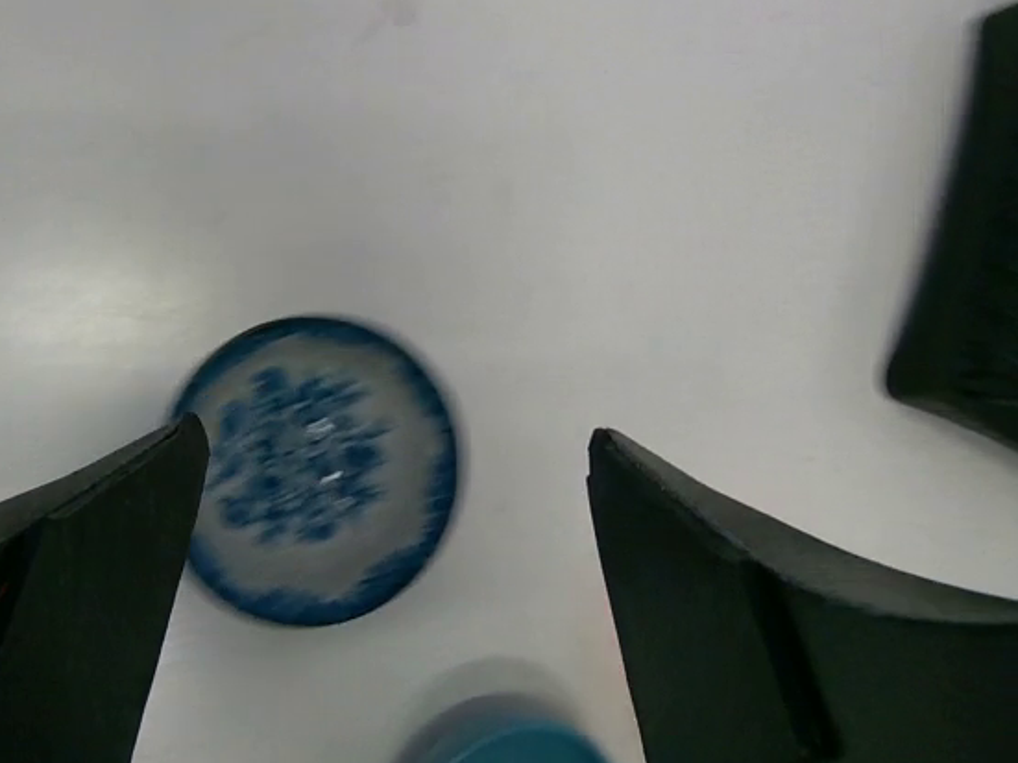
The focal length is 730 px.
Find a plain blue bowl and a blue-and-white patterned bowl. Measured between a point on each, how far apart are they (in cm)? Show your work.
Plain blue bowl: pixel (510, 756), depth ≈ 34.6 cm
Blue-and-white patterned bowl: pixel (320, 468), depth ≈ 31.4 cm
Offset in the image plane ≈ 16.8 cm
Depth offset = 34.6 - 31.4 = 3.2 cm
Straight-line distance = sqrt(offset in the image plane^2 + depth offset^2) = sqrt(16.8^2 + 3.2^2) = 17.1 cm
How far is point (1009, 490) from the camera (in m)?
0.49
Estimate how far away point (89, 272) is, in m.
0.30
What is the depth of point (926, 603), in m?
0.06
